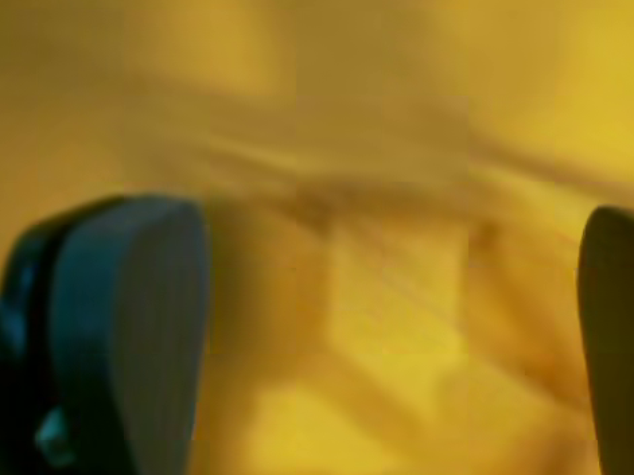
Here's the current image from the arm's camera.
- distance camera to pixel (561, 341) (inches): 6.9
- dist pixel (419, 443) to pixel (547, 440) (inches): 1.3
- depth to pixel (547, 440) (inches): 6.9
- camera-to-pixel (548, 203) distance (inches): 6.8
